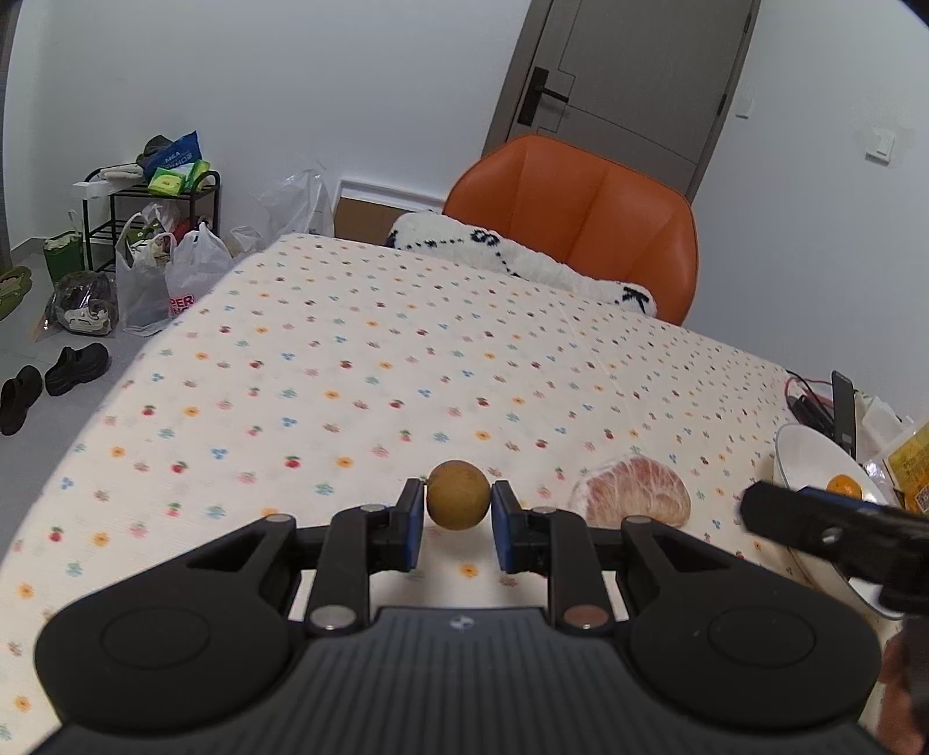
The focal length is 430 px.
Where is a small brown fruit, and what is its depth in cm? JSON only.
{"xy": [457, 494], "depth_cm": 14.7}
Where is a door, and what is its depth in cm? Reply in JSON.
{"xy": [627, 87], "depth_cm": 125.0}
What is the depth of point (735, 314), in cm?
123.3
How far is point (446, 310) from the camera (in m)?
0.358
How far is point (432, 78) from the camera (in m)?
1.253
